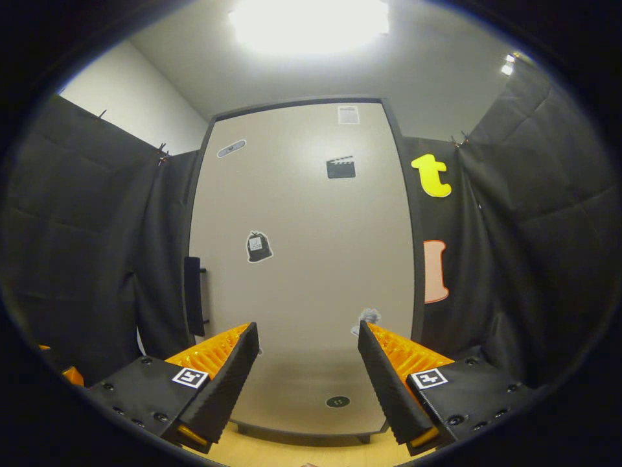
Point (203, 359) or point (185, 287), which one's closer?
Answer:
Point (203, 359)
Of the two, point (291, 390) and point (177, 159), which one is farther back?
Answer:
Point (177, 159)
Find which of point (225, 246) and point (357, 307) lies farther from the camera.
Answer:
Point (225, 246)
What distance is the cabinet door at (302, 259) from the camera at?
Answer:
293 millimeters
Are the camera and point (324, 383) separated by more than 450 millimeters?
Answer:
No
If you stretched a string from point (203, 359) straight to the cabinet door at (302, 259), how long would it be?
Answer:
222 millimeters
